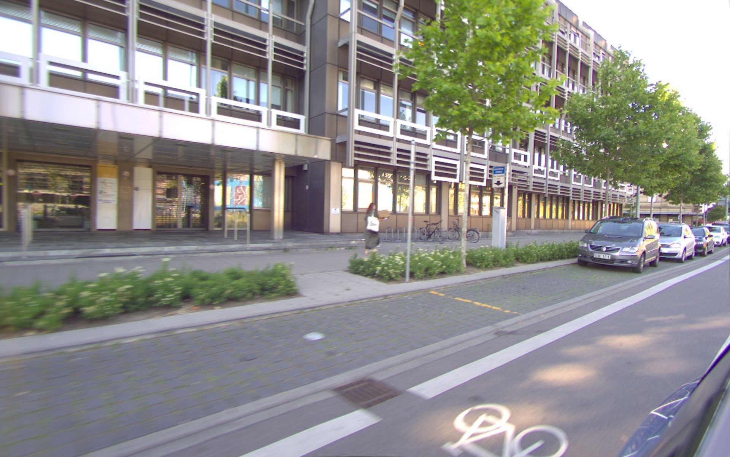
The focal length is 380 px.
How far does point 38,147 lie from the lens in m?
12.5

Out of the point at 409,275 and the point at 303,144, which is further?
the point at 303,144

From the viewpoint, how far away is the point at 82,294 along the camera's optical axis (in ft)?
15.0

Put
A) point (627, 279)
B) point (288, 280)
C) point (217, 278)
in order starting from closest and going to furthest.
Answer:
1. point (217, 278)
2. point (288, 280)
3. point (627, 279)

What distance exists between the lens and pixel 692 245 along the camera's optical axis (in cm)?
1590

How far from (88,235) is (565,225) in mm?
37534

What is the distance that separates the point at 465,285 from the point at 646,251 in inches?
287

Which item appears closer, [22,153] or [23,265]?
[23,265]

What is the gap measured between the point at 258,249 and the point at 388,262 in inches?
192

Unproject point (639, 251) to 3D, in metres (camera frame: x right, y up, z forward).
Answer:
(8.29, -0.79, 11.19)

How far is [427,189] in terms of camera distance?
2038 centimetres

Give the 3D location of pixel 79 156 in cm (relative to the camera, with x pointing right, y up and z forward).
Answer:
(-995, 231, 1337)

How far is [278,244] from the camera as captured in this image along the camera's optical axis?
1211cm

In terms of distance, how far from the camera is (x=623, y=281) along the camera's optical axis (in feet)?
30.9

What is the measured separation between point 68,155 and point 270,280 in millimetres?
11482

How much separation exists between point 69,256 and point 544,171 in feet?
111

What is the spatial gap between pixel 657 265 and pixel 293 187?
14.9 m

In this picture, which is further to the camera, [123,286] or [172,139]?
[172,139]

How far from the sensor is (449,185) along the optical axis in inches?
839

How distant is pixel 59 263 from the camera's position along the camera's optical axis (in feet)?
26.9

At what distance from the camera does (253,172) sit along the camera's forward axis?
17298 millimetres

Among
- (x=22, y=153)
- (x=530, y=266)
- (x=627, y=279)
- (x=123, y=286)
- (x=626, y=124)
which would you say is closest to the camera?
(x=123, y=286)

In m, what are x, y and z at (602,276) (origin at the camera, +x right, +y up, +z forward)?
(6.64, -1.37, 10.33)
